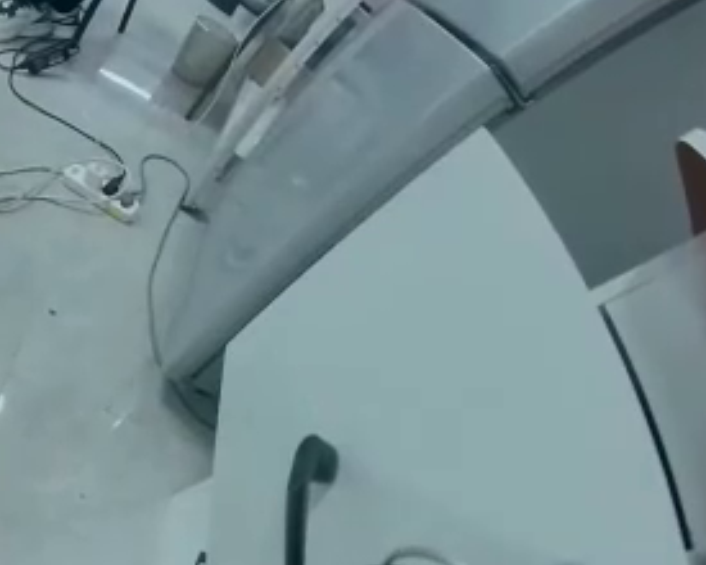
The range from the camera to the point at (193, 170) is 115.6 centimetres.
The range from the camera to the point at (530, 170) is 41.2 centimetres.
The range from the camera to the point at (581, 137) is 38.4 centimetres.
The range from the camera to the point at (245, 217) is 64.7 centimetres.
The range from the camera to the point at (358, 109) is 48.7 centimetres.
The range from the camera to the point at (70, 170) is 78.3 centimetres.
